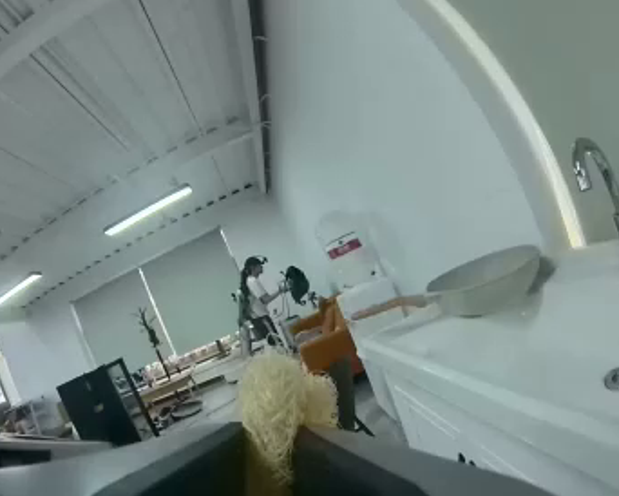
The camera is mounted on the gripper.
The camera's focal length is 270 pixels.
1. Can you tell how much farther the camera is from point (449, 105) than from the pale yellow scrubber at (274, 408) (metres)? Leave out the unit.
0.68
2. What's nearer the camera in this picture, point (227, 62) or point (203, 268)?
point (227, 62)
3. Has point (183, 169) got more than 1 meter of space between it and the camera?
Yep.
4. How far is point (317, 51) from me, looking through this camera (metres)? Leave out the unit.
1.30
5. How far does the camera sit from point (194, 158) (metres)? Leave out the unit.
2.75
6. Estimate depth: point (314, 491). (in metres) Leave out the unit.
0.07
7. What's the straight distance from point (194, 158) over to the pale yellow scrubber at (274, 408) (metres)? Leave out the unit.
3.10
